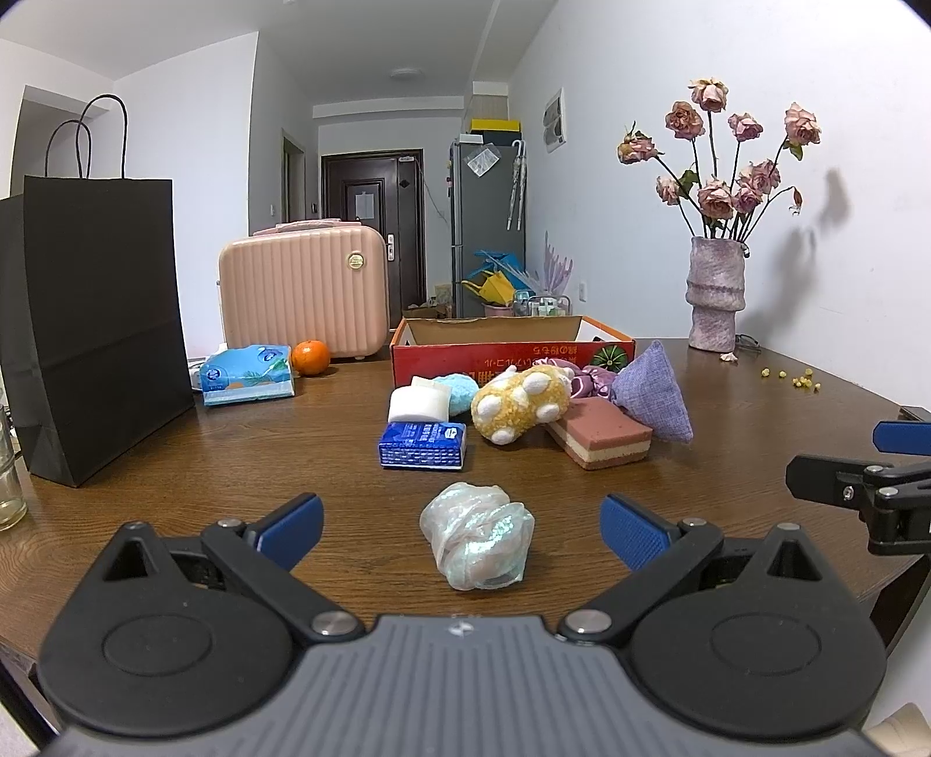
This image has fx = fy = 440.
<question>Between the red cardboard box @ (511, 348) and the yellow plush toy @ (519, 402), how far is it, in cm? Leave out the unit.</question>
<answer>15.9</answer>
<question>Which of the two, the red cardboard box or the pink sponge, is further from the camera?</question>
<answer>red cardboard box</answer>
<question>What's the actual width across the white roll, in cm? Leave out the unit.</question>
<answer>3.5</answer>
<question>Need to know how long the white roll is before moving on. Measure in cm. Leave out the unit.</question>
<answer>5.8</answer>
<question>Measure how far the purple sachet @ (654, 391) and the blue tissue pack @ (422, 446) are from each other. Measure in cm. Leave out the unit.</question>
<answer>21.4</answer>
